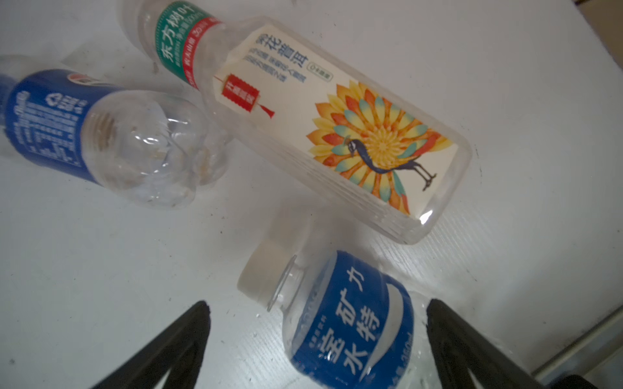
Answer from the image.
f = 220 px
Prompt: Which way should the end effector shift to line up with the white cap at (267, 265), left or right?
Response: Pretty sure it's left.

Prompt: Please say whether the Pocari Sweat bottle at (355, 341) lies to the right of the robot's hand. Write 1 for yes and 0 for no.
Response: 1

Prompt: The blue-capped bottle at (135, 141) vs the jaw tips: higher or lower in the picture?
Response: In the picture, the blue-capped bottle at (135, 141) appears higher than the jaw tips.

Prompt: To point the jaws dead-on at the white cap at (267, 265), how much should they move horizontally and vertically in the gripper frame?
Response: You'd move 1.5 inches to the left and 1.3 inches down.

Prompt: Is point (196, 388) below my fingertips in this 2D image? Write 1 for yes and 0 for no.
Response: 1.

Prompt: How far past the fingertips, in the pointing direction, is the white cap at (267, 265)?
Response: Still 2.5 inches.

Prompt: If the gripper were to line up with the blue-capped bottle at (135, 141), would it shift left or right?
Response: Pretty sure it's left.

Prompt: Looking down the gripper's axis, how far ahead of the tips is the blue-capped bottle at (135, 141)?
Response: Something like 1.9 inches.

